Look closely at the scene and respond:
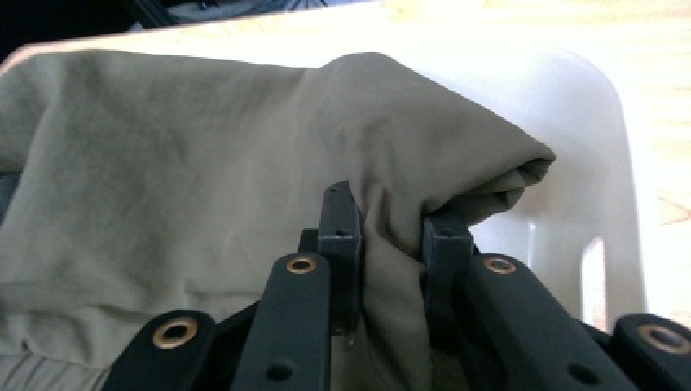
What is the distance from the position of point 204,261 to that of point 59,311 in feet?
0.204

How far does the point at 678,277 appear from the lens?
0.505 ft

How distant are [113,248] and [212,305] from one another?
53 mm

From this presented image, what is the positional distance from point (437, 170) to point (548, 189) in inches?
5.29

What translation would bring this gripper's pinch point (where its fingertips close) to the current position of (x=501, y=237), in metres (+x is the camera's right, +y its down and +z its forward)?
(0.072, 0.013, 0.071)

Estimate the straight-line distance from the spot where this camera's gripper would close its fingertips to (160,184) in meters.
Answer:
0.106

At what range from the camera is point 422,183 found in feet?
0.275

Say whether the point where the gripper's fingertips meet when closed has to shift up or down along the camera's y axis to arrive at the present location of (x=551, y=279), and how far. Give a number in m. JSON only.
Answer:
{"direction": "down", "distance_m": 0.031}

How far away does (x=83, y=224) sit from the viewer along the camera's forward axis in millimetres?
148

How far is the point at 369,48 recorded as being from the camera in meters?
0.284

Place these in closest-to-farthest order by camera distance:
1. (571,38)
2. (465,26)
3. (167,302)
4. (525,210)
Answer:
(167,302) → (525,210) → (571,38) → (465,26)

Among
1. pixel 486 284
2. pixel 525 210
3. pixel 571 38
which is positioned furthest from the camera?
pixel 571 38

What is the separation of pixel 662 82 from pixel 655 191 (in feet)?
0.232

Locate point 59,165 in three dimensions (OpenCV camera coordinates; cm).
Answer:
(-11.8, -1.3, 14.5)

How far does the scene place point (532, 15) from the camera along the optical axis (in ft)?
0.813

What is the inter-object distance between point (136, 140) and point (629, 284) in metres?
0.232

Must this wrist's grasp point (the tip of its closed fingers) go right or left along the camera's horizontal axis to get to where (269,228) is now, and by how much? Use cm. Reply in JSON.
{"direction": "left", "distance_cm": 3.6}

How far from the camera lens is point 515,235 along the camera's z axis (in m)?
0.181

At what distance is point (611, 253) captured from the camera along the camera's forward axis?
166 mm

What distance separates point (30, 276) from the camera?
0.143 meters

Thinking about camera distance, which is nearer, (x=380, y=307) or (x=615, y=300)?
(x=380, y=307)

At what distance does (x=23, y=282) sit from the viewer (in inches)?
5.60

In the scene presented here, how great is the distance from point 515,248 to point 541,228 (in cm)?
1.7

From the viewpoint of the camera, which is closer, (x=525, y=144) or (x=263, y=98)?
(x=525, y=144)

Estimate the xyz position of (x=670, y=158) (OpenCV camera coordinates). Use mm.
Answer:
(165, -19, 177)

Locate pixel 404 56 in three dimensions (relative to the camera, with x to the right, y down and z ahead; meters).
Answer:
(0.046, -0.107, 0.268)
